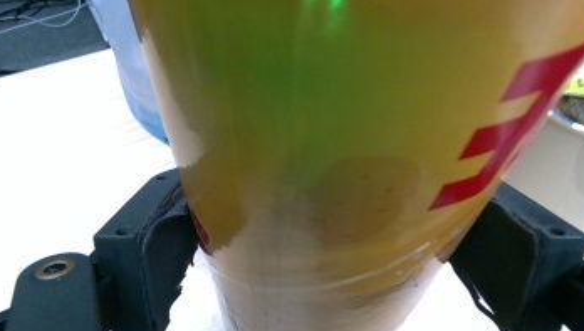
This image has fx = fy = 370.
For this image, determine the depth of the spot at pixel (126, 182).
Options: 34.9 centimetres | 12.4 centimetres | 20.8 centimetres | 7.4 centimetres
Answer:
34.9 centimetres
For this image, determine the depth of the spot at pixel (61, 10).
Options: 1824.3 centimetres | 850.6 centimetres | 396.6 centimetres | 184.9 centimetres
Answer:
184.9 centimetres
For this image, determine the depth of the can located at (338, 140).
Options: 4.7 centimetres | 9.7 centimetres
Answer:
4.7 centimetres
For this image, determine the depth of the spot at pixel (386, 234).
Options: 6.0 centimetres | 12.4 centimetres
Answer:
6.0 centimetres
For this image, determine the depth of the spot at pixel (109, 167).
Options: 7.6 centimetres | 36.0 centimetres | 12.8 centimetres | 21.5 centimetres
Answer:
36.0 centimetres
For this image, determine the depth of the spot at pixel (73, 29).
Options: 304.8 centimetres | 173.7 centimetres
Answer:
173.7 centimetres
